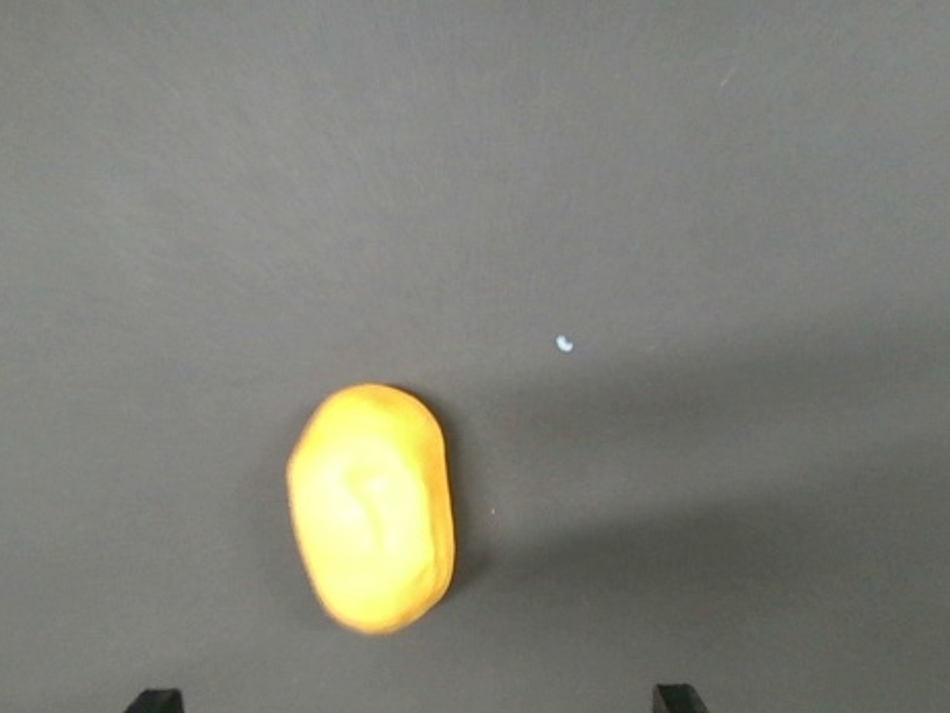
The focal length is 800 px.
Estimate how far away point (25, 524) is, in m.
0.330
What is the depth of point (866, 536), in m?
0.324
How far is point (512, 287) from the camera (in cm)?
30.7
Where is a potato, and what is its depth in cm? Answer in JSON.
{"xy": [374, 510], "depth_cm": 27.5}
